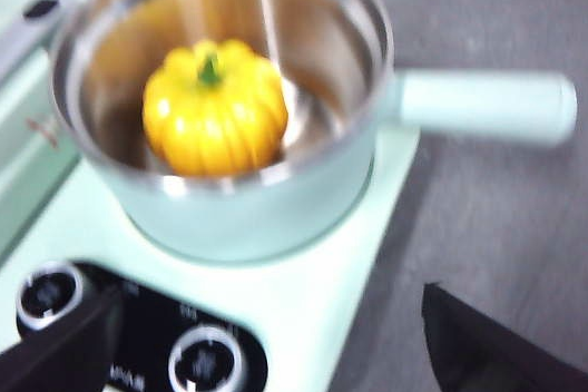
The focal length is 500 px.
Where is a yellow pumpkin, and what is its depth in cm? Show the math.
Position in the image: (214, 110)
Edges: (143, 108), (285, 108)
Apparent size = 285 - 143 = 142 px
Real size ≈ 7.4 cm
Depth = focal length · real size / apparent size = 500 · 7.4 / 142 = 26.1 cm
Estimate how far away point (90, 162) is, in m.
0.211
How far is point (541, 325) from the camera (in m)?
0.286
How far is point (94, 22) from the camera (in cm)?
24.8
